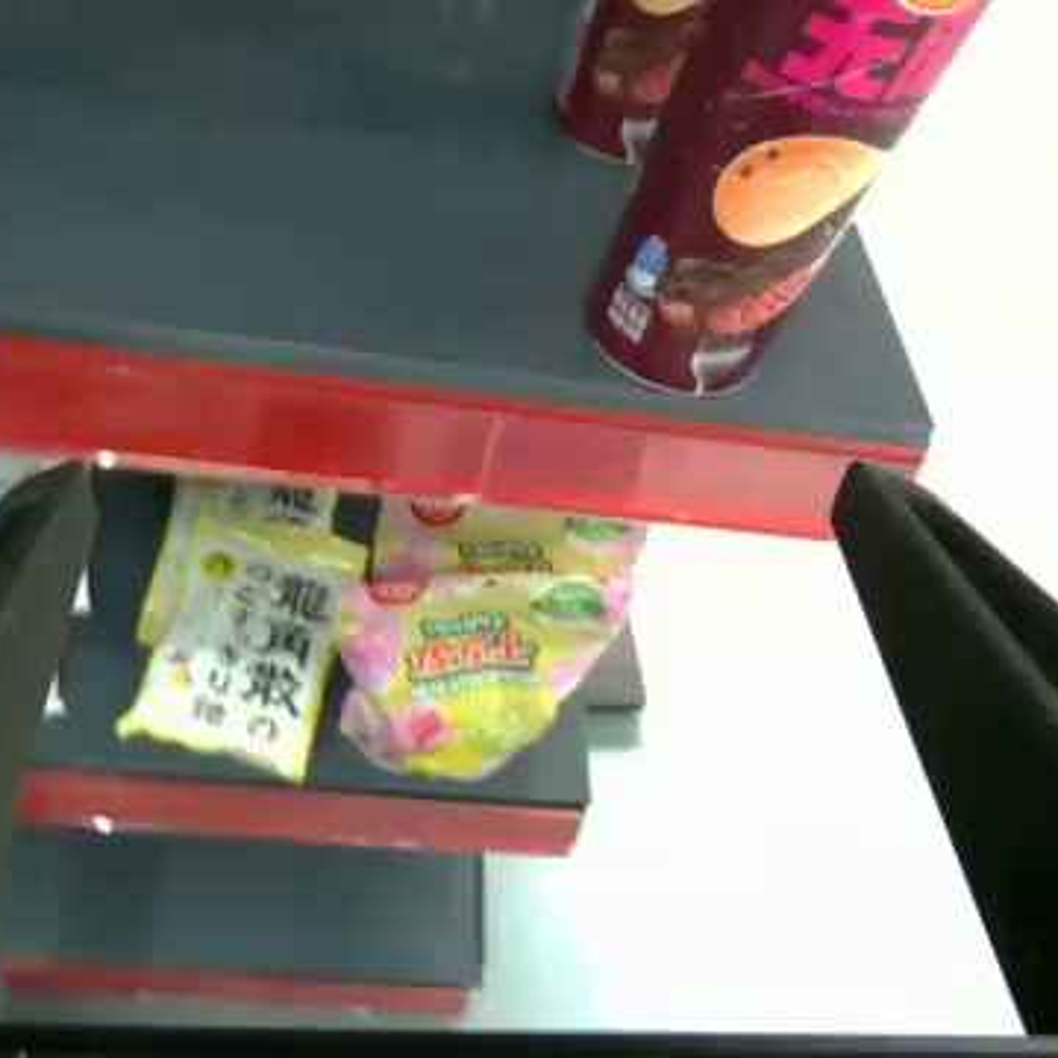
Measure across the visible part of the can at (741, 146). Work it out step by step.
Physical span: about 6.0 cm
Edge pixels: (670, 102), (852, 215)
Span in pixels = sqrt((852 - 670)^2 + (215 - 102)^2) = 214 px
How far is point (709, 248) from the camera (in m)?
0.281
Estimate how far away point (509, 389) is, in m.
0.324
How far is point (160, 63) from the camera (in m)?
0.411
